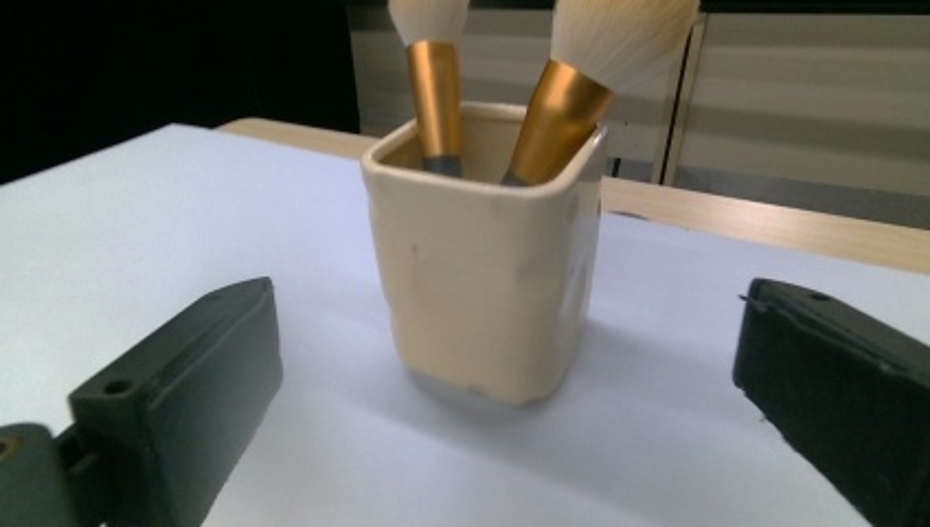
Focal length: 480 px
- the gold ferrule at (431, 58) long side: 44 mm.
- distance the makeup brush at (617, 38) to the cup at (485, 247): 85 mm.
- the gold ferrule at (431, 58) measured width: 18 mm.
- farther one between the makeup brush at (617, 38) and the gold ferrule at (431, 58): The gold ferrule.
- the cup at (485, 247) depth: 161 mm.
